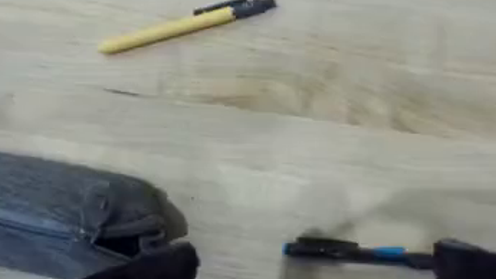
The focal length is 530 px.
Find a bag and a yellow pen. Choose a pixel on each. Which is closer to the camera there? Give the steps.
Bag: at (53, 219), depth ≈ 33.1 cm
Yellow pen: at (216, 15), depth ≈ 40.5 cm
Comparison: 33.1 < 40.5
Closer: bag
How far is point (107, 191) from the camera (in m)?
0.357
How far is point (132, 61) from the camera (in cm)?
42.0
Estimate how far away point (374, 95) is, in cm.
40.1
